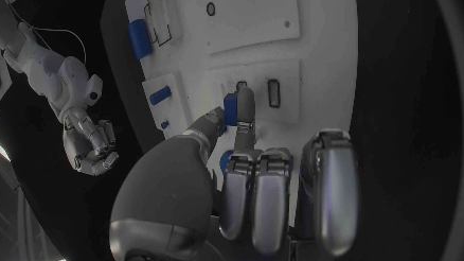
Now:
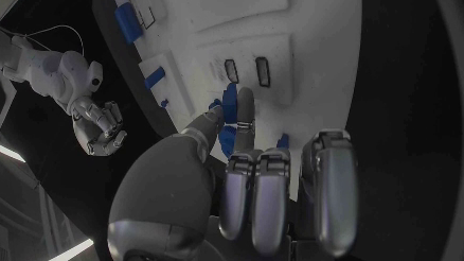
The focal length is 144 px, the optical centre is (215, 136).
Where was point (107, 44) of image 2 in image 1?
[109, 61]
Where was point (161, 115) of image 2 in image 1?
[157, 140]
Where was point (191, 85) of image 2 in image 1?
[196, 108]
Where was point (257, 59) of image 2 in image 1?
[270, 82]
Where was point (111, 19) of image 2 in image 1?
[119, 35]
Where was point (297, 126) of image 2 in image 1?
[301, 146]
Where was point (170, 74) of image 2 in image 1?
[175, 94]
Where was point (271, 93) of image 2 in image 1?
[280, 114]
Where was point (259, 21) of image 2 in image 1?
[272, 48]
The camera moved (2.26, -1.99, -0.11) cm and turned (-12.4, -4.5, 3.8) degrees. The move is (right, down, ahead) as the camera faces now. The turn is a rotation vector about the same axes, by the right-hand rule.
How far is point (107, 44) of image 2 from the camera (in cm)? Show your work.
Same point in image 1: (109, 61)
Lens distortion: too large to triangulate
Depth by eye ≈ 47.5 cm
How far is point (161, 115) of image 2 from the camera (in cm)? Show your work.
Same point in image 1: (157, 140)
Lens distortion: small
Without the rotation = (157, 140) rotated by (12.4, 4.5, -3.8) degrees = (168, 112)
Disparity in x = 168 - 161 = 7 px, too small to triangulate
Depth by eye ≈ 46.9 cm
